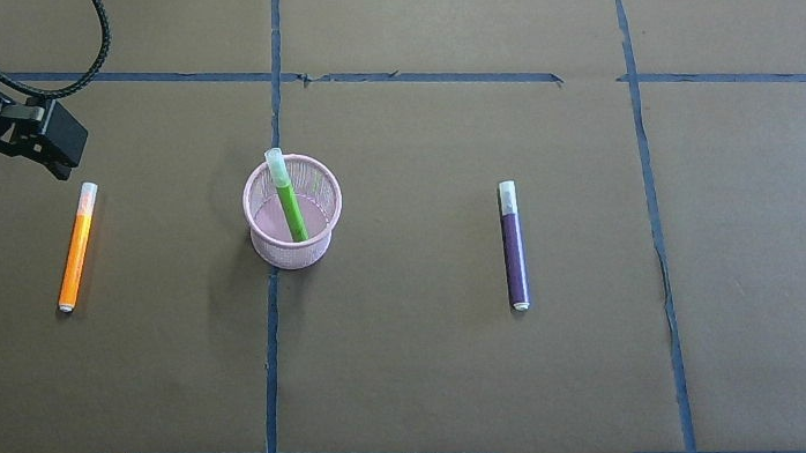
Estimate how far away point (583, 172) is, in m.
0.86
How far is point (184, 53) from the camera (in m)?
0.91
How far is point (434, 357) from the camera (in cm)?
78.8
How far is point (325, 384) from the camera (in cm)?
78.2
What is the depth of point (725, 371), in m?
0.79
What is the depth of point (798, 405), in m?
0.78
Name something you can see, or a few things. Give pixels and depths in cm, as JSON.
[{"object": "green highlighter pen", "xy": [275, 161], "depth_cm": 75.4}, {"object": "orange highlighter pen", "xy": [87, 199], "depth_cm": 84.1}, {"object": "purple highlighter pen", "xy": [515, 253], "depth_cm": 81.6}]
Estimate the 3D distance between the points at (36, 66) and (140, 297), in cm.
29.2
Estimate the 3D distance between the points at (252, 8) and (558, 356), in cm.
49.9
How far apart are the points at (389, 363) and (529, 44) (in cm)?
39.6
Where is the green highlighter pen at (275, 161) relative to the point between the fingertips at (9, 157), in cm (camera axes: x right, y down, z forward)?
20.1, 0.1, 13.5
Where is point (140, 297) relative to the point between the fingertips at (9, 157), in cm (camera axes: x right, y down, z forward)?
6.4, 13.7, 19.2
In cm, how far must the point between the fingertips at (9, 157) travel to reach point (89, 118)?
26.4
